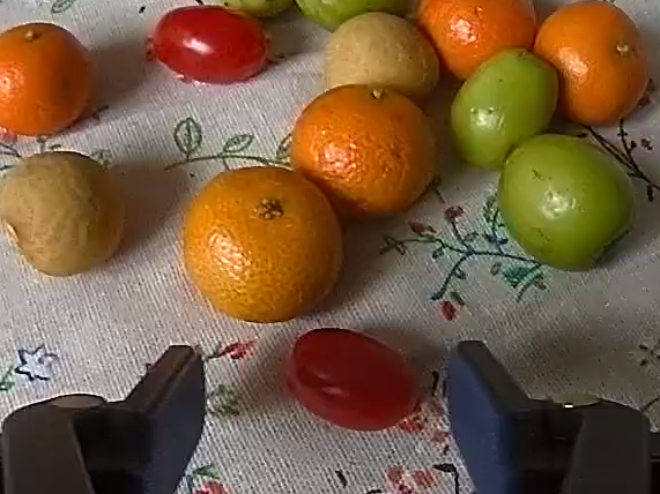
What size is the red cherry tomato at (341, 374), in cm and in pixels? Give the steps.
Actual span ≈ 2.7 cm
Endpoints: (291, 350), (412, 410)
Apparent span = sqrt((412 - 291)^2 + (410 - 350)^2) = 135 px
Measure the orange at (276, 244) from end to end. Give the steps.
Actual span ≈ 3.3 cm
Endpoints: (182, 244), (341, 244)
Apparent span = 341 - 182 = 159 px
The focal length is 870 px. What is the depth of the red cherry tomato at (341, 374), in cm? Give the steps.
Depth = focal length * actual span / apparent span = 870 * 2.7 / 135 = 17.4 cm
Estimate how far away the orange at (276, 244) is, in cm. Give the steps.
Depth = focal length * actual span / apparent span = 870 * 3.3 / 159 = 18.1 cm
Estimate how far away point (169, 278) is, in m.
0.193
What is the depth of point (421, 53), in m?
0.215
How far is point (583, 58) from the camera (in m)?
0.211
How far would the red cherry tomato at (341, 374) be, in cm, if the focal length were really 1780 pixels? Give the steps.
Depth = focal length * actual span / apparent span = 1780 * 2.7 / 135 = 35.6 cm
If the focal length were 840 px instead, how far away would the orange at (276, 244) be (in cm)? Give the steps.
Depth = focal length * actual span / apparent span = 840 * 3.3 / 159 = 17.4 cm
